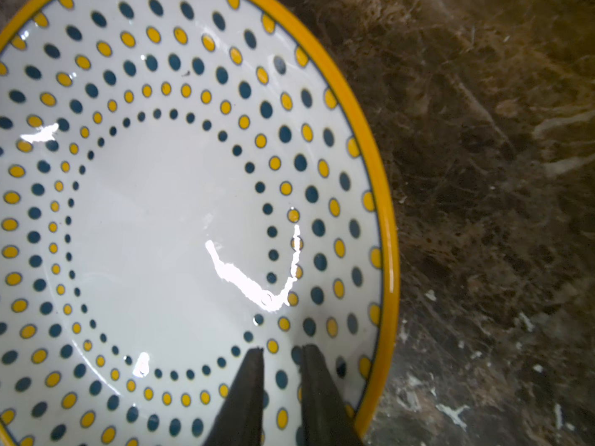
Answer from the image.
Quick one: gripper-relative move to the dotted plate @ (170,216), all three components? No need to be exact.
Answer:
51mm to the left / 23mm up / 52mm forward.
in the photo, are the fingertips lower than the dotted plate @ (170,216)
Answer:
Yes.
